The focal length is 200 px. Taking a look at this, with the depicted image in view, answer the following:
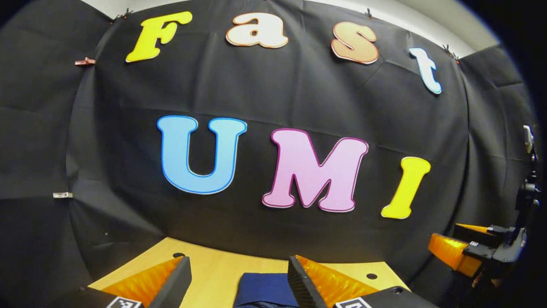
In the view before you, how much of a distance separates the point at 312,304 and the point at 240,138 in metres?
0.62

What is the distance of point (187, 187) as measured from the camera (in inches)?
26.08

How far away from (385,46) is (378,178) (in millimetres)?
624

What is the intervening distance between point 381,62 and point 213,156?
777 millimetres

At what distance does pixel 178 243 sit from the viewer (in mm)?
744

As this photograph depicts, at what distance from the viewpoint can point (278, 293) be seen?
51.4 centimetres

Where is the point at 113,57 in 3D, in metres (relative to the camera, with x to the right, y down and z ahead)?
(-0.712, -0.549, 0.611)

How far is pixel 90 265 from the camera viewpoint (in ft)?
1.67

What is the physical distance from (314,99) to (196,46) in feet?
1.62

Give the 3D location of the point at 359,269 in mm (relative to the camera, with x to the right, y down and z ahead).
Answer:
(408, 556, 689)

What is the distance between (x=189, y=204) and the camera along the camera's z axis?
26.95 inches

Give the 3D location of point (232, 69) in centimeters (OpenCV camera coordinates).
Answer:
(-13.2, -34.1, 63.7)

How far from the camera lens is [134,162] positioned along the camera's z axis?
651 mm

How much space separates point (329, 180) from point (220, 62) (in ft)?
2.00

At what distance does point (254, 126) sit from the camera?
2.170 feet

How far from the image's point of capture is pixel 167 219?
0.71m

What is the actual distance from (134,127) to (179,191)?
34.6 centimetres

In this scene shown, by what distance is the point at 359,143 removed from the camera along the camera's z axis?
670 mm
